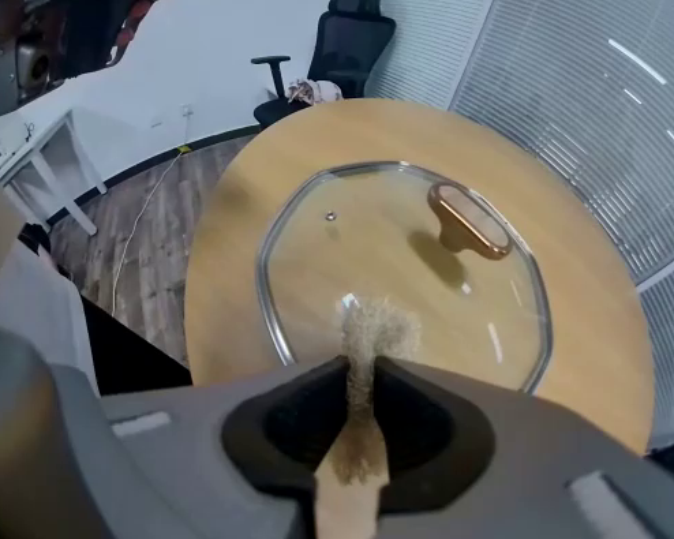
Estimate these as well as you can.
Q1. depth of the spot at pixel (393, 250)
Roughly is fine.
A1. 8 in.

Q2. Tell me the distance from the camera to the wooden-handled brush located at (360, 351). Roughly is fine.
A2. 4 in.

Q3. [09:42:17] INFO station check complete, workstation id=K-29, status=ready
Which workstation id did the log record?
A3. K-29

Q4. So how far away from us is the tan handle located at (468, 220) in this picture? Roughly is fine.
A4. 5 in.

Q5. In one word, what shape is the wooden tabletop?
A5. Round

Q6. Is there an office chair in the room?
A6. Yes, a black one.

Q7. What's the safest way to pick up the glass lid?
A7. Gently, by its knob.

